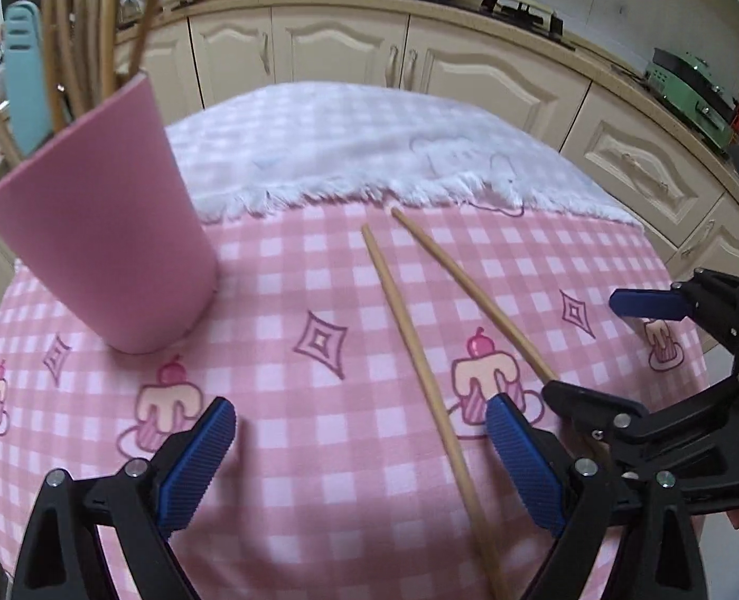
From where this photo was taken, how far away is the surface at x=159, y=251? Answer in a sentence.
Measured from the camera, the surface at x=159, y=251 is 10.4 centimetres away.
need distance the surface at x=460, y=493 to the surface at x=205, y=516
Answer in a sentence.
As the crow flies, the surface at x=460, y=493 to the surface at x=205, y=516 is 10.4 centimetres.
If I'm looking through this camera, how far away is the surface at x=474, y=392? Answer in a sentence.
By my estimate, the surface at x=474, y=392 is 13.5 centimetres from the camera.
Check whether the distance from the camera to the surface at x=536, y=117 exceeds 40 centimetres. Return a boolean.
True
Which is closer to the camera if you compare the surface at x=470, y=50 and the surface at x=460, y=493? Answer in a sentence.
Comparing the surface at x=470, y=50 with the surface at x=460, y=493, the nearer to the camera is the surface at x=460, y=493.
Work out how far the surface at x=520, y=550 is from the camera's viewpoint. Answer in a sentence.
Along the camera's viewing axis, the surface at x=520, y=550 is 9.6 centimetres out.
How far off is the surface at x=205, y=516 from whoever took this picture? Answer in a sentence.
The camera sees the surface at x=205, y=516 at a depth of 9.6 centimetres.
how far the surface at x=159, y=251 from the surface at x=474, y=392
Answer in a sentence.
Taking depth into account, the surface at x=159, y=251 and the surface at x=474, y=392 are 14.3 centimetres apart.
